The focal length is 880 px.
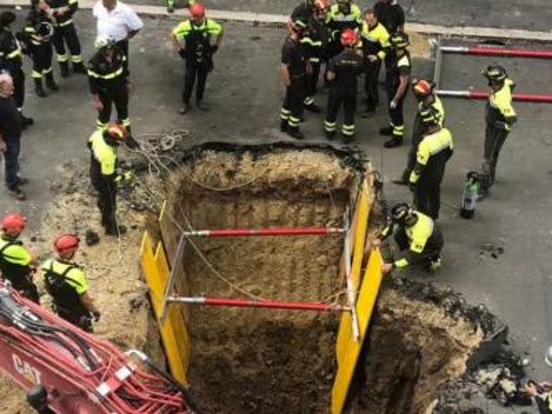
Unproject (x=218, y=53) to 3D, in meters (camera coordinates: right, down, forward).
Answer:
(-0.93, -2.49, 14.19)

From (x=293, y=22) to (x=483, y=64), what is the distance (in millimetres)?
3946

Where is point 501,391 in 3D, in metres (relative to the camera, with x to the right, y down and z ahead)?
(2.19, 1.78, 8.49)

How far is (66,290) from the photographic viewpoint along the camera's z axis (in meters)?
8.00

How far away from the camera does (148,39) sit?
1444 centimetres

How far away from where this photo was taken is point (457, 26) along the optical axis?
50.1 ft

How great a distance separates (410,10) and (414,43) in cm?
118

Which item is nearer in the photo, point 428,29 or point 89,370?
point 89,370

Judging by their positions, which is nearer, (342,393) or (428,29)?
(342,393)

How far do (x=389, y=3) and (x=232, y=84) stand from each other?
8.70 feet

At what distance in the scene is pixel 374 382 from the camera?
10176 mm

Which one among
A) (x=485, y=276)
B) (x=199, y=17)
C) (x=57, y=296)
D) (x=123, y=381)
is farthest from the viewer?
(x=199, y=17)

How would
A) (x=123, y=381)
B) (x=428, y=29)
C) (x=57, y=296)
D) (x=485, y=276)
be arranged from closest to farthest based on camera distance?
(x=123, y=381) → (x=57, y=296) → (x=485, y=276) → (x=428, y=29)

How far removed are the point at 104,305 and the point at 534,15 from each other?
33.0 ft

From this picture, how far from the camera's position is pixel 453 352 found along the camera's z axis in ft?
29.8

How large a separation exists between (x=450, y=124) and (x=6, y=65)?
628 centimetres

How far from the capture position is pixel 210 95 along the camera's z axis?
1314 centimetres

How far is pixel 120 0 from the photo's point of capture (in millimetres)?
15650

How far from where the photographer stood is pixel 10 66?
11879 mm

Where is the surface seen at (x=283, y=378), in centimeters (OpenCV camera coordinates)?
(10, 225, 1150)

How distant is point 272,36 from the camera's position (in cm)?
1463

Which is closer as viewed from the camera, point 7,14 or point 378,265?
point 378,265

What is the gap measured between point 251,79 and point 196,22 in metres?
1.81
